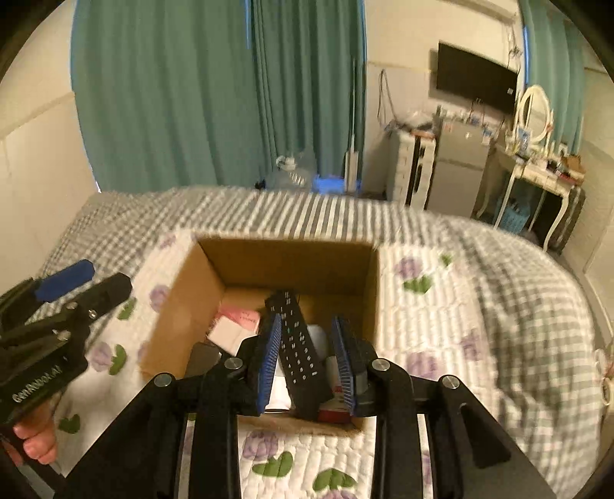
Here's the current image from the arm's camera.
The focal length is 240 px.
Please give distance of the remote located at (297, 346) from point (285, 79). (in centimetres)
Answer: Around 215.2 cm.
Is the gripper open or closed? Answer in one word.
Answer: Open
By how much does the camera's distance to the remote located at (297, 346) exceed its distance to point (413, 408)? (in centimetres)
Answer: It's 19.8 cm deeper.
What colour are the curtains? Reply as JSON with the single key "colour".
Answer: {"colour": "green"}
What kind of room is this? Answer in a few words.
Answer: A bedroom
